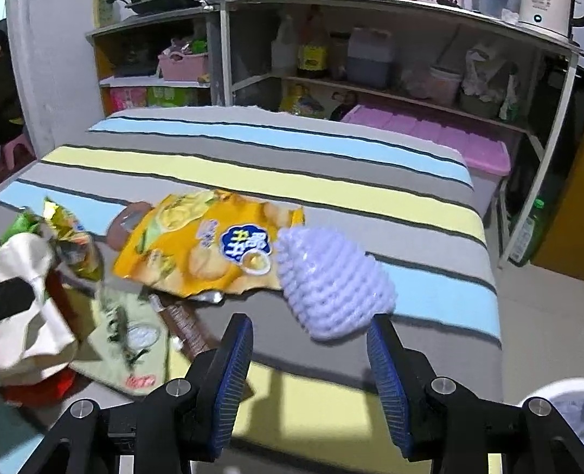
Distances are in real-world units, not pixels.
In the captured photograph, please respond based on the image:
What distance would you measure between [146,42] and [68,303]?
1382 millimetres

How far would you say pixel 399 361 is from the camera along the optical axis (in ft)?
0.288

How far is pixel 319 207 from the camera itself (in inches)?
11.36

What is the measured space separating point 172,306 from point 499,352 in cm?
21.1

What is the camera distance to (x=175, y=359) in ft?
0.580

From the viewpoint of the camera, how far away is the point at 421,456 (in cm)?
6.2

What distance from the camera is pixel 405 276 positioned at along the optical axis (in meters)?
0.226

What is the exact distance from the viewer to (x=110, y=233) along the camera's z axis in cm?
21.9

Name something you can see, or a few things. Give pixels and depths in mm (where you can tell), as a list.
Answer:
- yellow chip bag (201, 251): 220 mm
- metal shelf (391, 7): 689 mm
- purple foam net (332, 289)

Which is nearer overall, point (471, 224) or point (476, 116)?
point (471, 224)

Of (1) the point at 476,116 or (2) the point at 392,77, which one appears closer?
(1) the point at 476,116

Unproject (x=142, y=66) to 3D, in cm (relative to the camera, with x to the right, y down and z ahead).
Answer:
(-63.0, -70.9, 116.6)

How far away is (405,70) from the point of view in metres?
1.016

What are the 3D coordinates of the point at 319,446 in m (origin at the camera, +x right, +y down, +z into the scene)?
(0.012, 0.102, 0.139)

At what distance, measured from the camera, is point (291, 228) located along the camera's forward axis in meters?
0.185

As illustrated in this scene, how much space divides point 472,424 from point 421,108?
123.0cm

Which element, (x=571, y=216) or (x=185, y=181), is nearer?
(x=185, y=181)

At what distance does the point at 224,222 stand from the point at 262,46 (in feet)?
3.645
